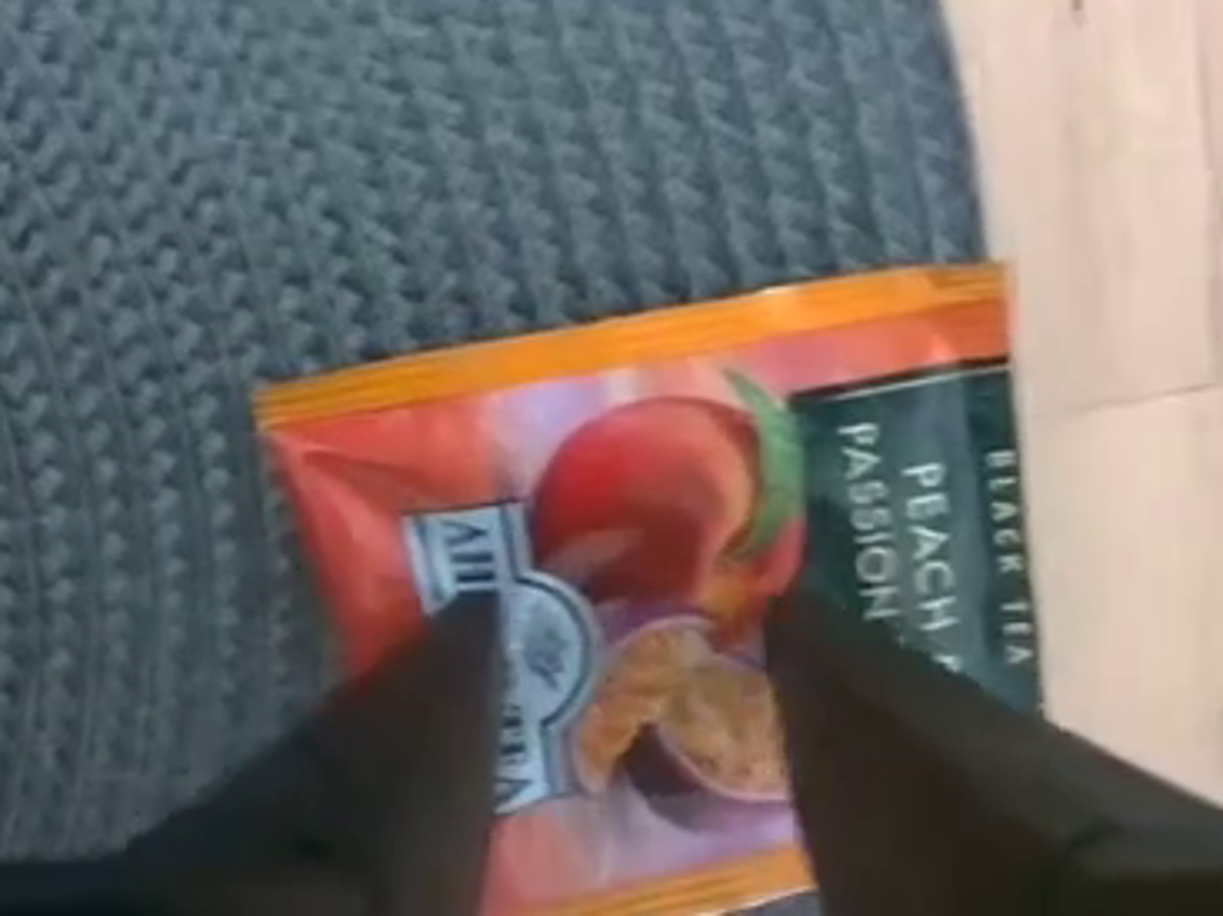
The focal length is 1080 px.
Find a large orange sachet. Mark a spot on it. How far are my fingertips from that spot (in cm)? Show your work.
Where the fingertips would meet: at (649, 641), depth ≈ 10.9 cm
Large orange sachet: at (638, 467), depth ≈ 9.4 cm
Forward = object depth - fingertip depth = 9.4 - 10.9 = -1.5 cm
Right of the fingertips ≈ -0.2 cm
Down from the fingertips ≈ -1.8 cm
Total distance = √(forward² + right² + down²) = √((-1.5)² + (-0.2)² + (-1.8)²) = 2.4 cm
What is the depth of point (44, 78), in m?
0.09
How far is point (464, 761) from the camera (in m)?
0.08
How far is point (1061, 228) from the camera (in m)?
0.10
